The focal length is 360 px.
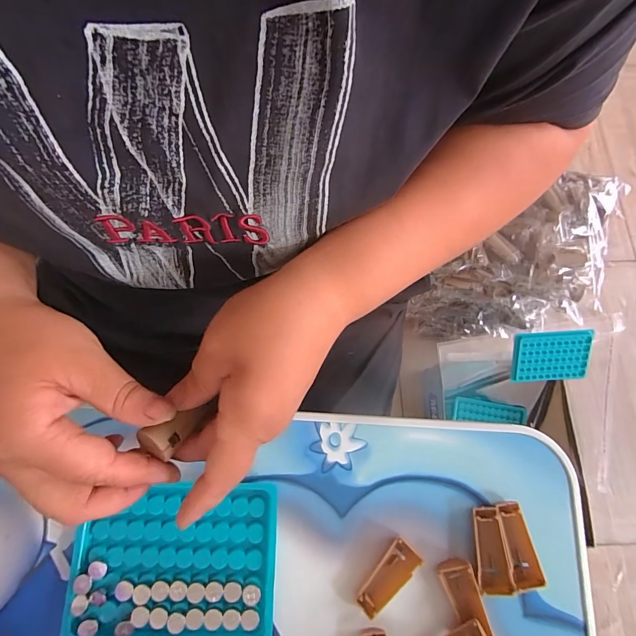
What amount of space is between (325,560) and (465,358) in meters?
0.527

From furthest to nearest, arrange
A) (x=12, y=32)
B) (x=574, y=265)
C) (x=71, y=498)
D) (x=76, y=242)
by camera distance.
(x=574, y=265)
(x=76, y=242)
(x=71, y=498)
(x=12, y=32)

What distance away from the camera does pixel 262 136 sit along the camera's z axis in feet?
0.508

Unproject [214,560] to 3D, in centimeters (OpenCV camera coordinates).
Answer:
(-6.9, 16.1, 23.6)

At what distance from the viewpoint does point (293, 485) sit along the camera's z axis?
246 millimetres

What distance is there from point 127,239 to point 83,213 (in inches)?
0.95

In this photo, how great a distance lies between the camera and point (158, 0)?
5.22 inches

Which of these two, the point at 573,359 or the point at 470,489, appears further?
the point at 573,359

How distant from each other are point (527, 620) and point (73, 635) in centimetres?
28.9

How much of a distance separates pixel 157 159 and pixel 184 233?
0.042 m

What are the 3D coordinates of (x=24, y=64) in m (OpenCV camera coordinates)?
(-0.114, -0.098, 0.138)

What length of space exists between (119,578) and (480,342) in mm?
793

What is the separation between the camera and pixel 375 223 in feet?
0.634

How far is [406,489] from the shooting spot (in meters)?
0.248

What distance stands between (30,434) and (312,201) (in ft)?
0.550

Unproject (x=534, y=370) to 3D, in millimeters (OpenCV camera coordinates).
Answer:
(386, 94, 633)

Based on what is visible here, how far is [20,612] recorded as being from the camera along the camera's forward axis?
0.231 m

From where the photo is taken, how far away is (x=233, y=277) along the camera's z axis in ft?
0.877

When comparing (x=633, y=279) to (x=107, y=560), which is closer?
(x=107, y=560)

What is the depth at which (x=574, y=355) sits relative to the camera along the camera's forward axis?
0.621m

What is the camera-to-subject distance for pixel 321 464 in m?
0.253

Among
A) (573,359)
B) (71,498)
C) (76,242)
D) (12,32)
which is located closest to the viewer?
(12,32)
